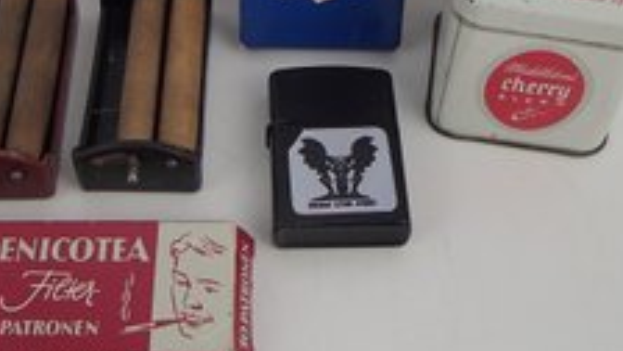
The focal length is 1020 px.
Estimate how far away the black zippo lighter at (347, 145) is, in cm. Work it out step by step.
Edge pixels: (338, 66), (338, 247)
Physical size ≈ 5.5 cm
Apparent size = 247 - 66 = 181 px
Depth = focal length · physical size / apparent size = 1020 · 5.5 / 181 = 31.0 cm
